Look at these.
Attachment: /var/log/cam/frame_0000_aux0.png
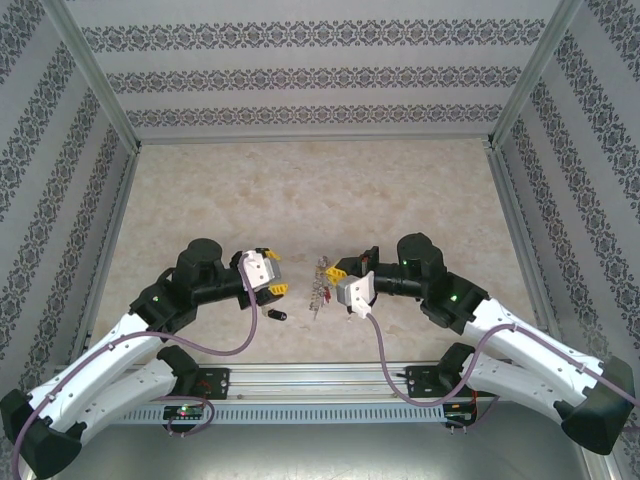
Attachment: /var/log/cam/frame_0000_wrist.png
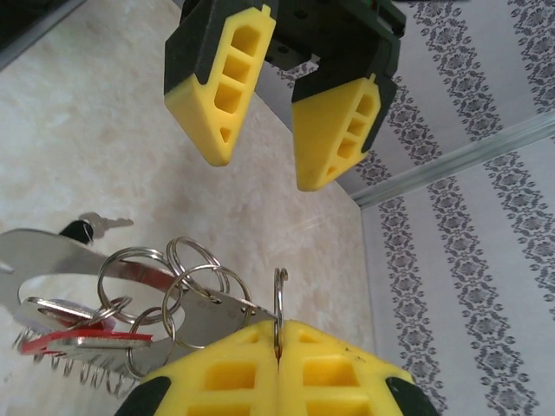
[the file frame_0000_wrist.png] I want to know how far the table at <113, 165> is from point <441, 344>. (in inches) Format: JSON {"result_in": 25.3}
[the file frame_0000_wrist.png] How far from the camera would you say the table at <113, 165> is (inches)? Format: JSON {"result_in": 13.9}
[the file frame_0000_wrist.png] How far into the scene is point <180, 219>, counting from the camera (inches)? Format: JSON {"result_in": 15.8}
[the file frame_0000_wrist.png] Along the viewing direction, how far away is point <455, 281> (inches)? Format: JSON {"result_in": 27.5}
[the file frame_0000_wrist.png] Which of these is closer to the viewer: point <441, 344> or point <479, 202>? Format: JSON {"result": "point <441, 344>"}
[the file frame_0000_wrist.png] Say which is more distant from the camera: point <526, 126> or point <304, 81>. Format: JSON {"result": "point <526, 126>"}
